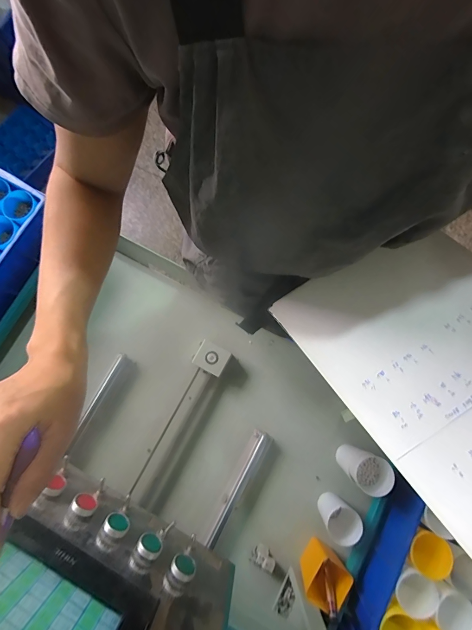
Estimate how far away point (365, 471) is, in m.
0.59
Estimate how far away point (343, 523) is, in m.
0.61
